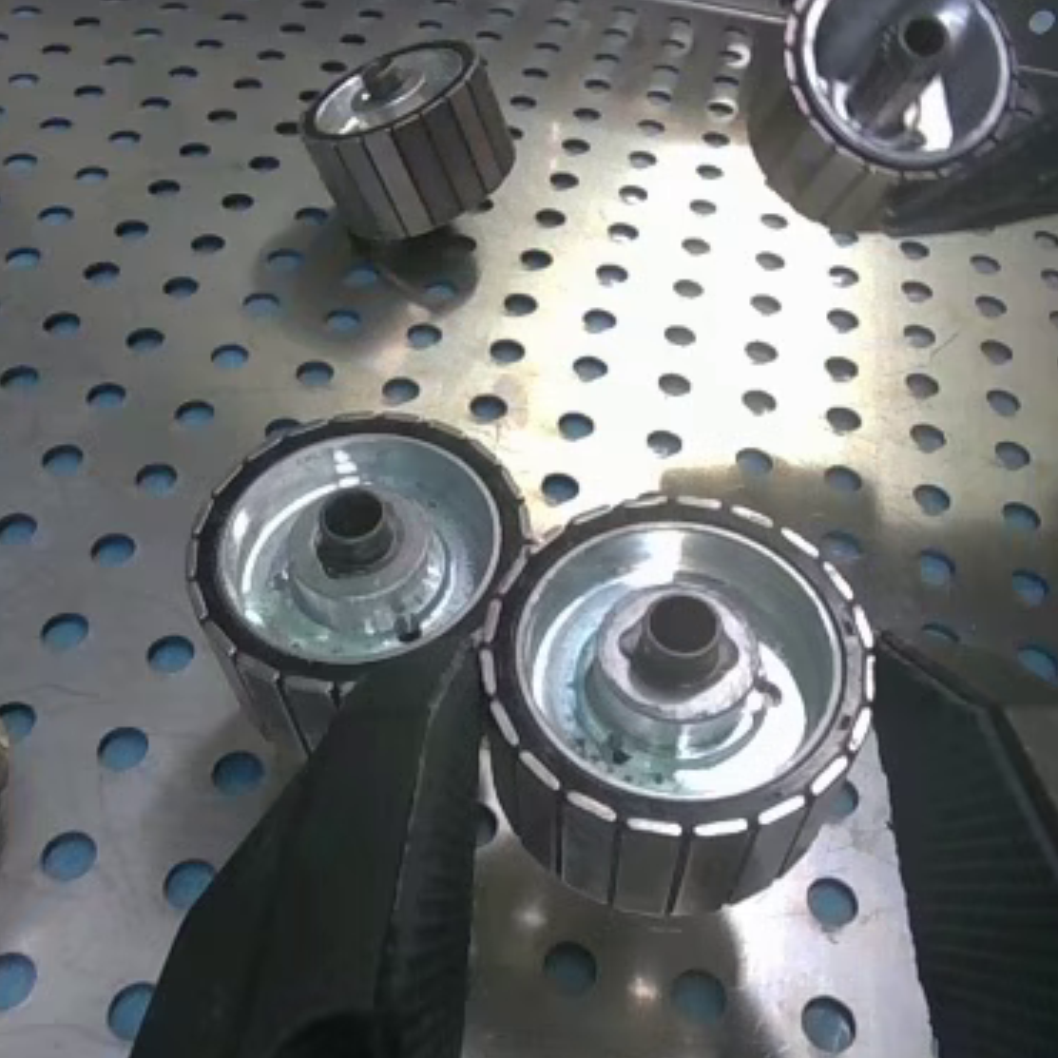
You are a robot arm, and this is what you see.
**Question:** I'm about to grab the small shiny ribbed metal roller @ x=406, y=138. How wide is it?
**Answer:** Probably around 0.034 m.

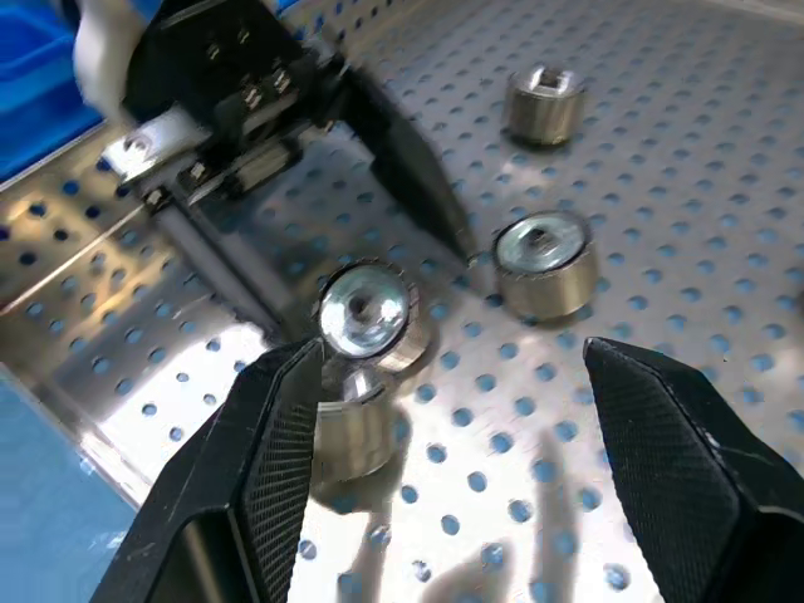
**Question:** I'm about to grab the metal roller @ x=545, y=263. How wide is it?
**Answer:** Probably around 0.033 m.

